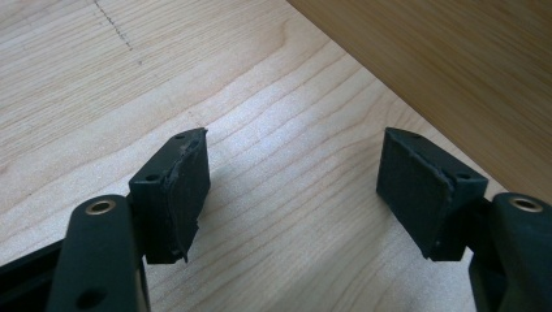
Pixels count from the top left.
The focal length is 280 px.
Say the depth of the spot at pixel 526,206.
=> 6.0 cm or so.
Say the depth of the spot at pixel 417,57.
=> 10.4 cm or so.
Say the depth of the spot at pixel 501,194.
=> 6.3 cm or so.
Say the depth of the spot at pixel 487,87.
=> 8.9 cm or so.
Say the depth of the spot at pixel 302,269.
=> 9.2 cm or so.
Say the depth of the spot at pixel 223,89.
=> 12.3 cm or so.
